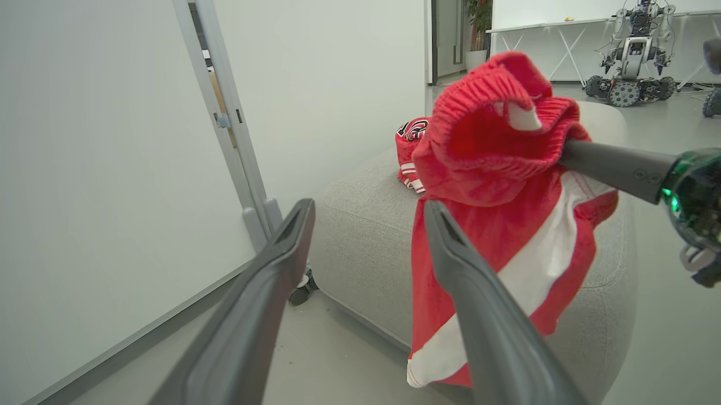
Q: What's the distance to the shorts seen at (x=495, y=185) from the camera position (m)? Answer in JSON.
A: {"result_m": 0.154}
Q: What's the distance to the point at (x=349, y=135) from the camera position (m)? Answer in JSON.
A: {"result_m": 1.005}
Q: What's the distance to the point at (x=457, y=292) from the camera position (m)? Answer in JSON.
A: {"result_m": 0.078}
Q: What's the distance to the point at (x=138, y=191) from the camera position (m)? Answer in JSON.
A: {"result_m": 0.564}
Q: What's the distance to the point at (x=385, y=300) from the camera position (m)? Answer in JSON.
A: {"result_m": 0.471}
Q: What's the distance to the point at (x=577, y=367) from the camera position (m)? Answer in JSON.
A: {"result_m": 0.308}
